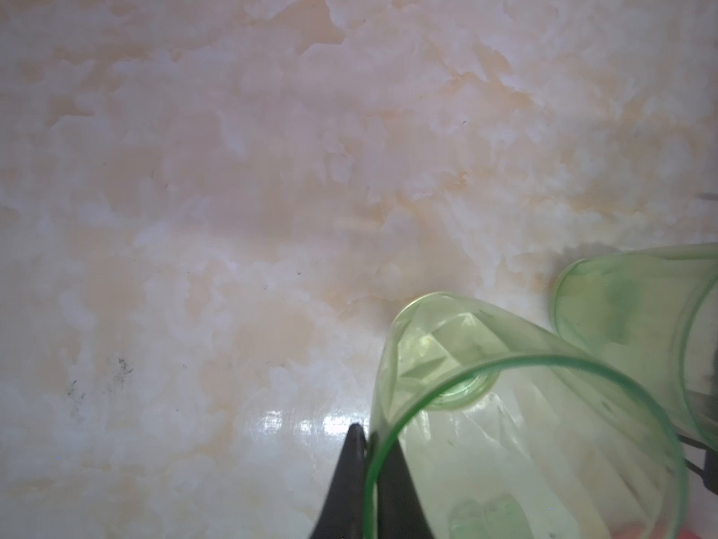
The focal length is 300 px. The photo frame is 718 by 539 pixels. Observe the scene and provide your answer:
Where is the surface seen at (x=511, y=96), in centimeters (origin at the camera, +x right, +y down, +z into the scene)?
(9.7, -10.2, 18.7)

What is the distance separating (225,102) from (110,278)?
12.1cm

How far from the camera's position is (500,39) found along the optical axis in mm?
184

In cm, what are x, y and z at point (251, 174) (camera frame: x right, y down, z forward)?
(-6.5, -5.4, 18.5)

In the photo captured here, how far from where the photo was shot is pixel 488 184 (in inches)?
7.54

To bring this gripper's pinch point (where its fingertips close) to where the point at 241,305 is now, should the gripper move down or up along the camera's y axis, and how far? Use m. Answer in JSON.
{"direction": "up", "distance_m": 0.030}

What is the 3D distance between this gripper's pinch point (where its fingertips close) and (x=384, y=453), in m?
0.02

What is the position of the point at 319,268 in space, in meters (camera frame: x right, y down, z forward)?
(-0.025, 0.000, 0.192)

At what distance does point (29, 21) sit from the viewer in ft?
0.57

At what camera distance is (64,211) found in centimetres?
18.3

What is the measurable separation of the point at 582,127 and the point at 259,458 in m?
0.29

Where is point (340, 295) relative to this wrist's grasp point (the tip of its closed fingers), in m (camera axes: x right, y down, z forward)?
(-0.014, -0.035, 0.099)

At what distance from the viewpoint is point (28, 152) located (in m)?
0.18

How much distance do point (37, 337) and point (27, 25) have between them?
167mm

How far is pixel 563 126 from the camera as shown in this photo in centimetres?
19.0

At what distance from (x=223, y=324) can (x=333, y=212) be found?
9.5 centimetres

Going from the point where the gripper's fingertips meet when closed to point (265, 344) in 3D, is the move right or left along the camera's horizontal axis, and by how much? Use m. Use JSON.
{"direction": "left", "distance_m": 0.062}

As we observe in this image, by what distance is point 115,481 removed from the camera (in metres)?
0.20

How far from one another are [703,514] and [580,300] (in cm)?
20.9

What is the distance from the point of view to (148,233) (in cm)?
18.6

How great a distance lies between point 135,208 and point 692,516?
1.433 ft

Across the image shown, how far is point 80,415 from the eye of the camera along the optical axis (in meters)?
0.19
